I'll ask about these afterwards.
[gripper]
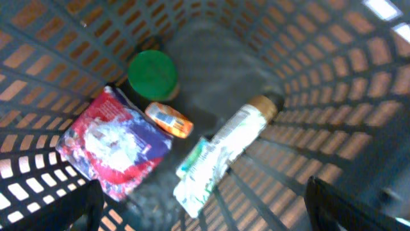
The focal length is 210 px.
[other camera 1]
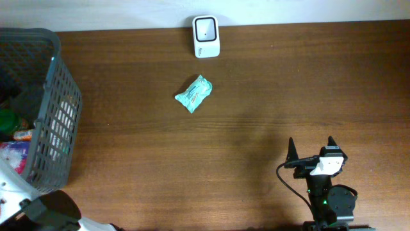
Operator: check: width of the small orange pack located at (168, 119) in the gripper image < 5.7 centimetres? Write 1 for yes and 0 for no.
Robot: 1
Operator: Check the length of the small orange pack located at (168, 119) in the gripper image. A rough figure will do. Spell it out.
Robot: Eight centimetres
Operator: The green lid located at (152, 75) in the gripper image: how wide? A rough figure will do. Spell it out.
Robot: Seven centimetres
